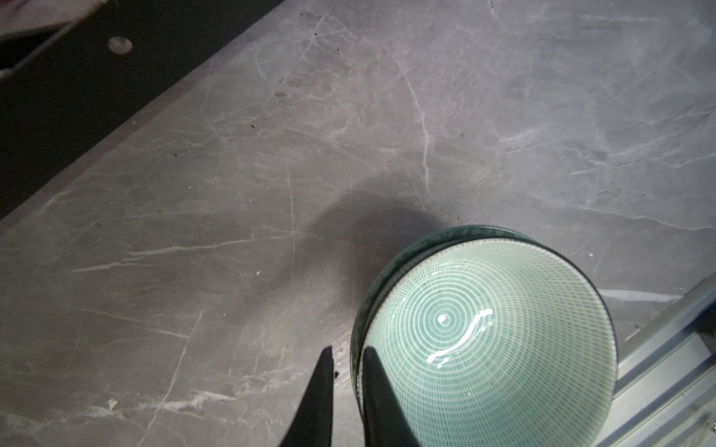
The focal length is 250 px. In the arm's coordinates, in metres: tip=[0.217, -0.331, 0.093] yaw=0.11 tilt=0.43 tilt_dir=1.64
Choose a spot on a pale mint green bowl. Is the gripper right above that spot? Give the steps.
Pale mint green bowl: pixel (488, 329)
Spot straight below the gripper: (344, 292)
Offset right in the picture: about 0.085 m
Offset up in the picture: about -0.012 m
Picture right, in the arm's axes = (cos(yaw), sin(yaw)) = (cos(0.11), sin(0.11)) = (0.994, 0.110)
Picture up, in the arm's axes = (-sin(yaw), cos(yaw)) = (-0.110, 0.994)
Move = offset right * picture right + offset up * picture up = 0.085 * (0.994, 0.110) + (-0.012) * (-0.110, 0.994) = (0.086, -0.003) m
Target = tip + move = (0.217, -0.331) + (0.086, -0.003) = (0.303, -0.334) m
Distance to move = sqrt(0.086^2 + (-0.003)^2) = 0.086 m
Lined up (within 0.02 m)? 0.086 >= 0.02, so no
